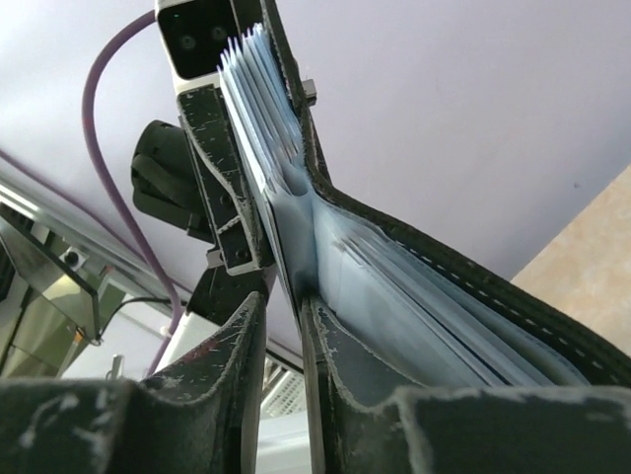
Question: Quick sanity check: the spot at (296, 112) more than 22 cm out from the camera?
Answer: Nope

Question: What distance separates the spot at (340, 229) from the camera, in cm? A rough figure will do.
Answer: Around 11 cm

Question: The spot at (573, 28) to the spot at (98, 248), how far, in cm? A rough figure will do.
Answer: Around 76 cm

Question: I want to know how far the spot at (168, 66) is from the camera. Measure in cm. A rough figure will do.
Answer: Around 59 cm

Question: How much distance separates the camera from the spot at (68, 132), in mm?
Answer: Around 649 mm

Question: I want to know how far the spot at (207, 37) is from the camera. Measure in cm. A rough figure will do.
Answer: Around 23 cm

